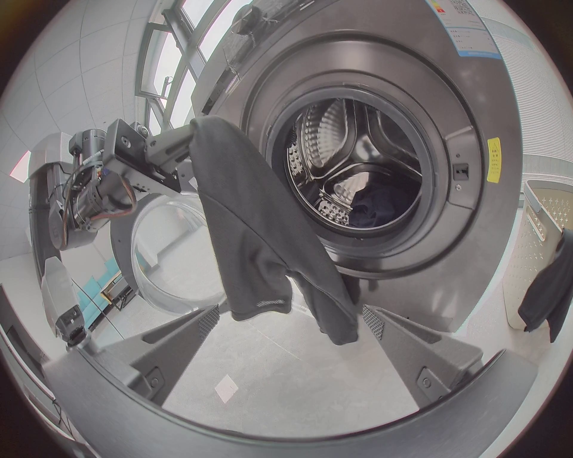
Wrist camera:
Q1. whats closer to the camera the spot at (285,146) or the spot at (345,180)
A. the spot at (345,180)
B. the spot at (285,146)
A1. B

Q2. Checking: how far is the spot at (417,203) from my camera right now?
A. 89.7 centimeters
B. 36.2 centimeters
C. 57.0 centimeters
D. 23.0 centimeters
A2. D

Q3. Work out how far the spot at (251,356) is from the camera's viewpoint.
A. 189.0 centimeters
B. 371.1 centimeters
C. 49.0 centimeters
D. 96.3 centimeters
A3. C

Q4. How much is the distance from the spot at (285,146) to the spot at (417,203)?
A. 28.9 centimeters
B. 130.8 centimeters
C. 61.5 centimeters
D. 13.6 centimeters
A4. A

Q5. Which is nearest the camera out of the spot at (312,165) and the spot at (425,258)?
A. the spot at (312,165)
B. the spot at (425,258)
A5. B

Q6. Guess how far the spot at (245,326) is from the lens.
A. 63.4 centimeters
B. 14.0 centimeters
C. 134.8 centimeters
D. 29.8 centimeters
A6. A

